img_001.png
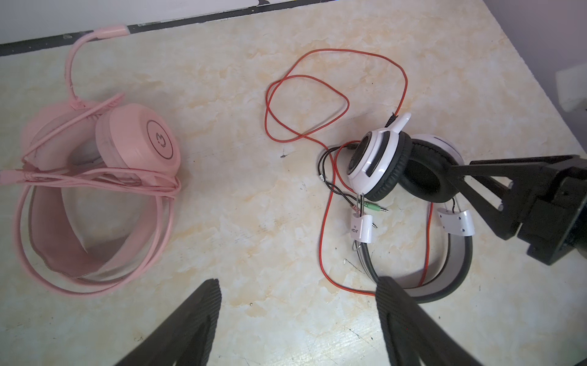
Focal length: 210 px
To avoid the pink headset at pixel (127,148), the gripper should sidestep right.
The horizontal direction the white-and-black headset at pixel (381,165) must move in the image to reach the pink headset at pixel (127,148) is left.
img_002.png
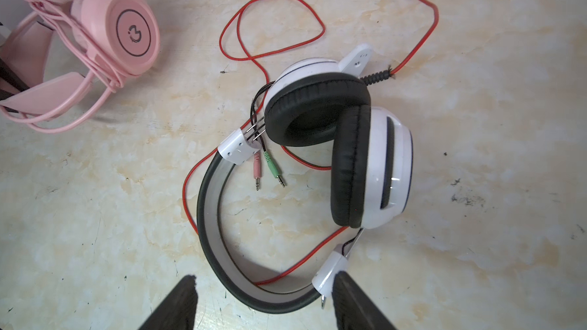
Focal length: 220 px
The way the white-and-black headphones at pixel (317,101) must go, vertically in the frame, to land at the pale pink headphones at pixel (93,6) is up.
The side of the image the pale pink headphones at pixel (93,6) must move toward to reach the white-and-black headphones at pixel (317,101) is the right.
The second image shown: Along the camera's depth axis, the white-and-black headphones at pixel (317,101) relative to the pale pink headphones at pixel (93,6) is closer.
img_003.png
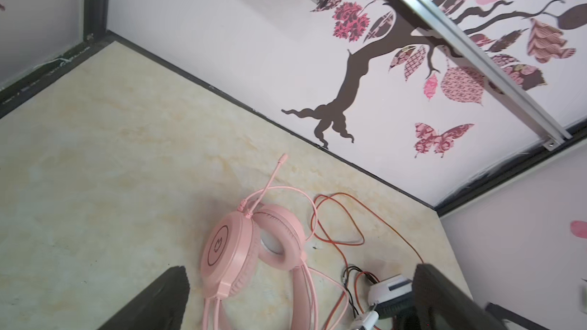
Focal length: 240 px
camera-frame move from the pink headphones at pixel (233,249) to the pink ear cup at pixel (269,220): 4 centimetres to the right, 2 centimetres up and 6 centimetres forward
